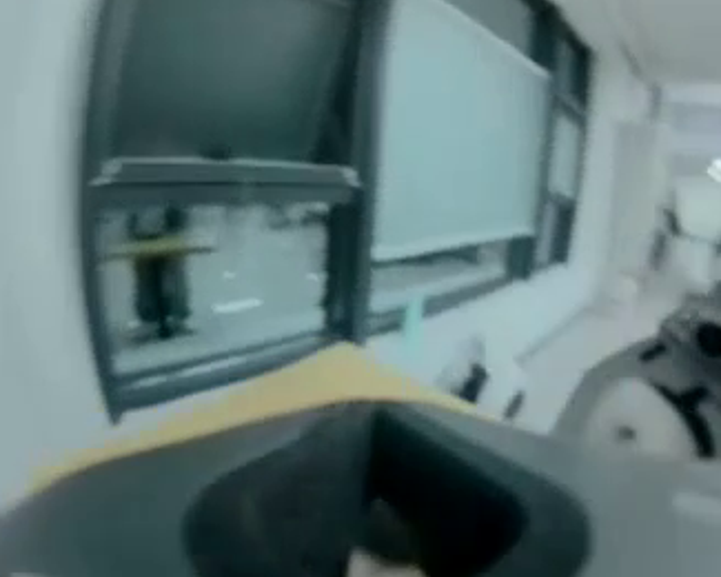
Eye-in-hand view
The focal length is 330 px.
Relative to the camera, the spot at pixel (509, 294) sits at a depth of 210 centimetres.
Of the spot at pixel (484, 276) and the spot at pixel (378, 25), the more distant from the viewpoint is the spot at pixel (484, 276).
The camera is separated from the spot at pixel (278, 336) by 138 centimetres.
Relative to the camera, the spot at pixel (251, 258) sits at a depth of 185 centimetres.
